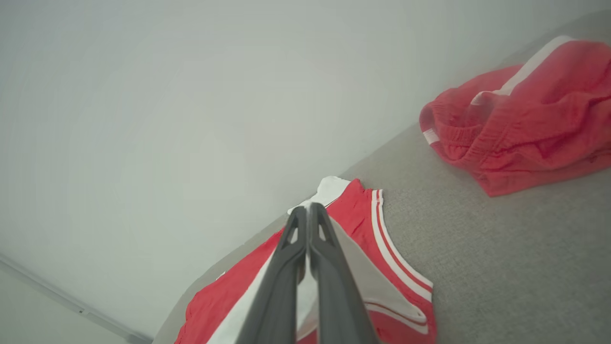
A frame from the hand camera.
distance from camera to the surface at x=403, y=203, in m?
0.287 m
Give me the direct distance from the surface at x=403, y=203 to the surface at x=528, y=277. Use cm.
14.5 cm
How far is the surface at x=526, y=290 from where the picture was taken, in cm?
14.8 cm
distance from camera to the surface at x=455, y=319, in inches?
6.4 in
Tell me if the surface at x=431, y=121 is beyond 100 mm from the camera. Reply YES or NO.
YES
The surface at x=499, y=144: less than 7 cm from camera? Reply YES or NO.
NO
